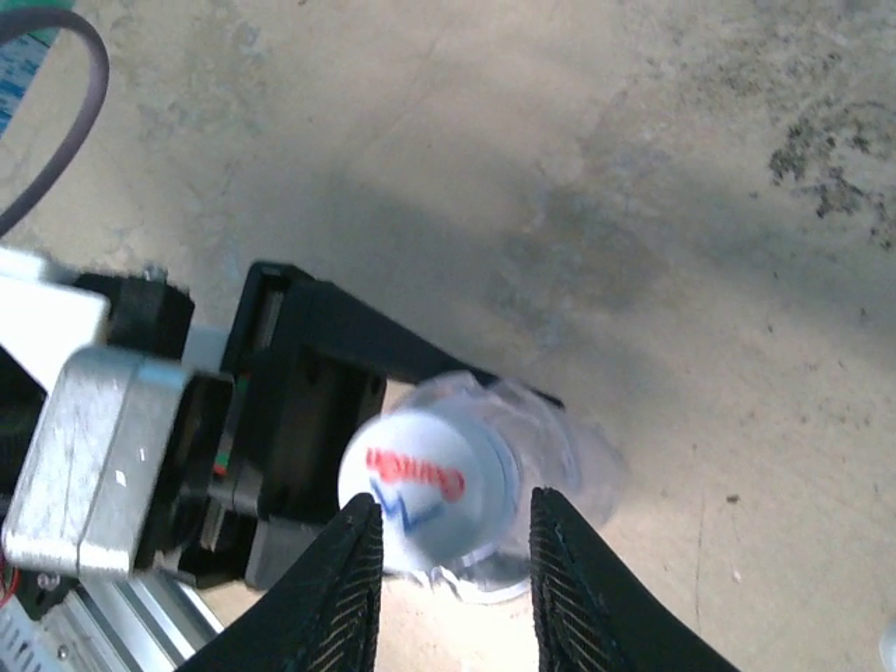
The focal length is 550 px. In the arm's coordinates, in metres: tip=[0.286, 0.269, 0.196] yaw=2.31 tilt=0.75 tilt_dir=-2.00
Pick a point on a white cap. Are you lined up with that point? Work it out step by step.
White cap: at (430, 468)
Where the gripper would land if lowered vertically: (469, 515)
Error right in the picture: about -0.007 m
Error up in the picture: about 0.009 m
Picture right, in the arm's axes = (cos(yaw), sin(yaw)) = (cos(2.31), sin(2.31)) = (-0.674, 0.739)
Picture up, in the arm's axes = (-sin(yaw), cos(yaw)) = (-0.739, -0.674)
Move = error right * picture right + error up * picture up = -0.007 * (-0.674, 0.739) + 0.009 * (-0.739, -0.674) = (-0.002, -0.011) m
Goal = tip + move = (0.286, 0.269) + (-0.002, -0.011) = (0.284, 0.258) m
Distance to move = sqrt((-0.002)^2 + (-0.011)^2) = 0.011 m
Lined up (within 0.02 m)? 0.011 < 0.02, so yes
